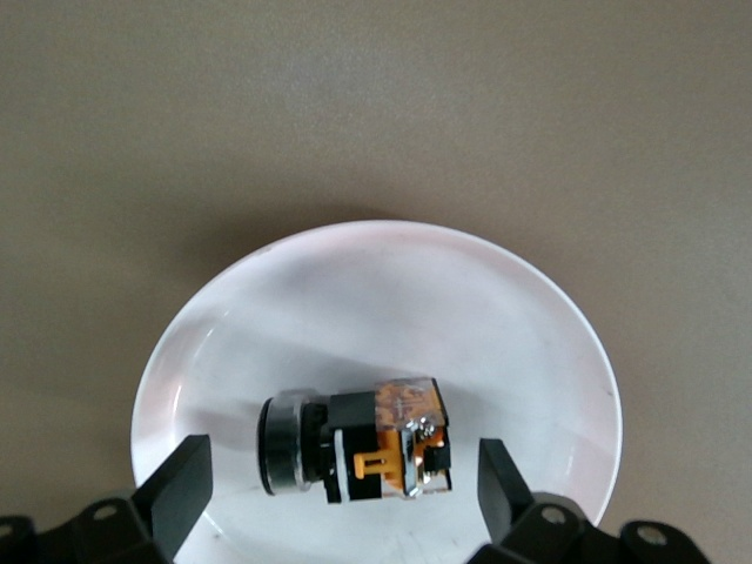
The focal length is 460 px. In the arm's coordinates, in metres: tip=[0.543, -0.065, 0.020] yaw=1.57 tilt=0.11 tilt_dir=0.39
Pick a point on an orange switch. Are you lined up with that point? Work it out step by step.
Orange switch: pixel (389, 460)
Spot straight below the gripper: (348, 449)
Error right in the picture ≈ 0.014 m
Error up in the picture ≈ 0.002 m
Picture right, in the arm's axes = (cos(yaw), sin(yaw)) = (cos(1.57), sin(1.57)) = (0.001, 1.000)
Picture up, in the arm's axes = (-sin(yaw), cos(yaw)) = (-1.000, 0.001)
Move = error right × picture right + error up × picture up = 0.014 × (0.001, 1.000) + 0.002 × (-1.000, 0.001) = (-0.002, 0.014) m
Goal = tip + move = (0.543, -0.065) + (-0.002, 0.014) = (0.541, -0.051) m
Distance to move = √((-0.002)² + 0.014²) = 0.014 m
Lined up (within 0.02 m)? 0.014 < 0.02, so yes
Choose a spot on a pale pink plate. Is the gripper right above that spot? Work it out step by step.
Pale pink plate: pixel (388, 306)
Spot straight below the gripper: (348, 449)
Error right in the picture ≈ 0.017 m
Error up in the picture ≈ 0.048 m
Picture right, in the arm's axes = (cos(yaw), sin(yaw)) = (cos(1.57), sin(1.57)) = (0.001, 1.000)
Picture up, in the arm's axes = (-sin(yaw), cos(yaw)) = (-1.000, 0.001)
Move = error right × picture right + error up × picture up = 0.017 × (0.001, 1.000) + 0.048 × (-1.000, 0.001) = (-0.048, 0.017) m
Goal = tip + move = (0.543, -0.065) + (-0.048, 0.017) = (0.495, -0.048) m
Distance to move = √((-0.048)² + 0.017²) = 0.051 m
Lined up (within 0.02 m)? 0.051 ≥ 0.02, so no
